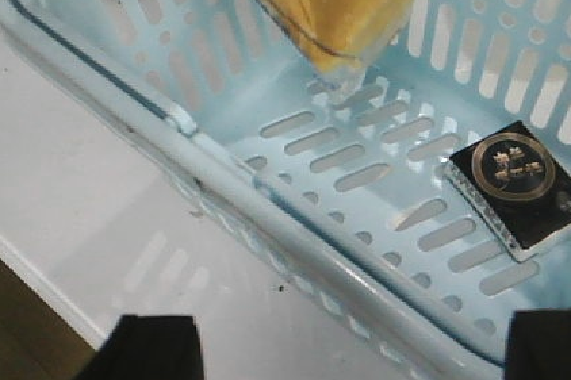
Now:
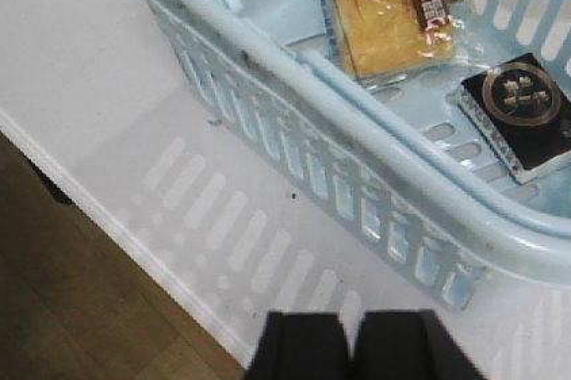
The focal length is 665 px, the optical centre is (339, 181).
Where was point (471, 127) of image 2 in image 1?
[464, 203]
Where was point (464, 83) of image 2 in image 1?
[453, 157]
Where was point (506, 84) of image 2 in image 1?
[496, 157]
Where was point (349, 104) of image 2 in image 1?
[310, 233]
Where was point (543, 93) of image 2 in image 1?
[535, 165]
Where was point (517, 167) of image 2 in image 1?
[514, 245]
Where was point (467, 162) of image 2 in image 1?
[459, 242]
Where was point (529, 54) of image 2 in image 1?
[519, 122]
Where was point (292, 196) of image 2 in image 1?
[280, 289]
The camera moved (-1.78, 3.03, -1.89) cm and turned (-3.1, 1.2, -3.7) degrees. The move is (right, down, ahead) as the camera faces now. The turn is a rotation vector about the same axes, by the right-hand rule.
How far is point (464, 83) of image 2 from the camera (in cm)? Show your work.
Match in image 1: (453, 157)
Lens distortion: small
Without the rotation = (453, 157) rotated by (3.1, -1.2, 3.7) degrees = (442, 128)
Parallax in y = 128 - 83 = 45 px
Pixels from centre = 128 - 181 = -53 px
Depth = (focal length * move down - pixels from centre * move ahead) / parallax = (665 * 3.03 - (-53) * (-1.89)) / 45 = (2014.95 - 100.17) / 45 = 1914.78 / 45 = 42.6 cm
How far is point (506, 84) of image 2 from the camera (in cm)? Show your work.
Match in image 1: (496, 157)
Lens distortion: small
Without the rotation = (496, 157) rotated by (3.1, -1.2, 3.7) degrees = (484, 131)
Parallax in y = 131 - 84 = 47 px
Pixels from centre = 131 - 181 = -50 px
Depth = (focal length * move down - pixels from centre * move ahead) / parallax = (665 * 3.03 - (-50) * (-1.89)) / 47 = (2014.95 - 94.5) / 47 = 1920.45 / 47 = 40.9 cm
